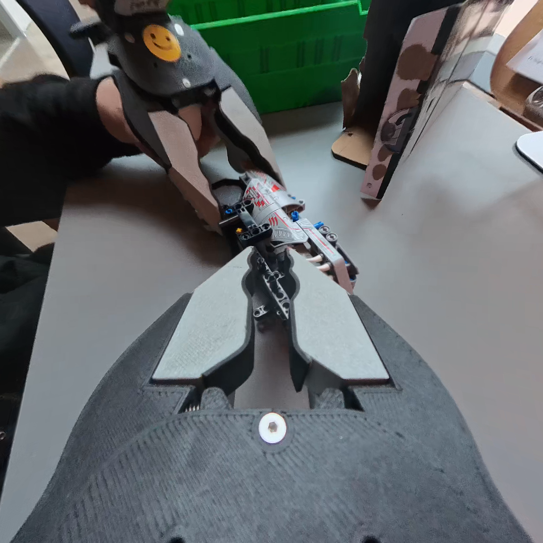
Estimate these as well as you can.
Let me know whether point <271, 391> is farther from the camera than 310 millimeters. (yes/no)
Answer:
No.
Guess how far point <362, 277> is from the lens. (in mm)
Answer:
204 millimeters.
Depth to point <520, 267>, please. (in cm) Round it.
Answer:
20 centimeters.
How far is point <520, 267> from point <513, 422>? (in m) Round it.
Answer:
0.13 meters.
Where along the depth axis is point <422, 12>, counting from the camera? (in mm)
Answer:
196 millimeters.
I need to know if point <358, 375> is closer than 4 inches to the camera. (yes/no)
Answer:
Yes.
